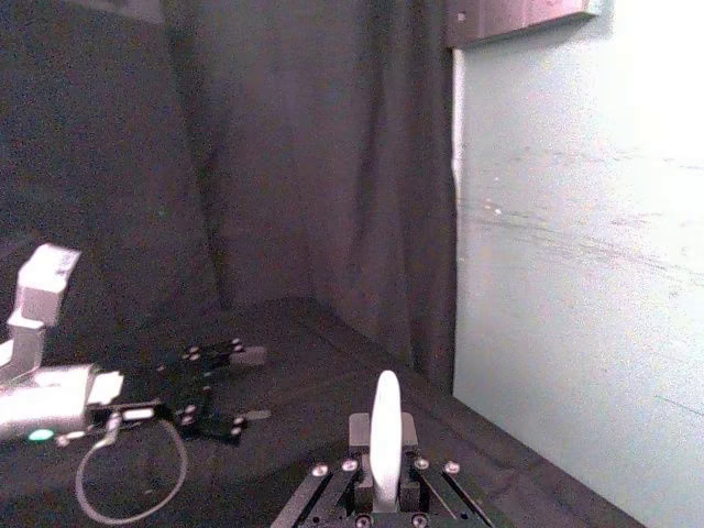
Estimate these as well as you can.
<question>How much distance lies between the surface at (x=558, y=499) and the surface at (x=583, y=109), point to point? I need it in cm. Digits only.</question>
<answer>54.2</answer>
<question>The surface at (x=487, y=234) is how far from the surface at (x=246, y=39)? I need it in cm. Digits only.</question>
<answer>57.0</answer>
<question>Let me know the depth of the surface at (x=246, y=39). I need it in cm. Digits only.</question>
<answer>74.7</answer>
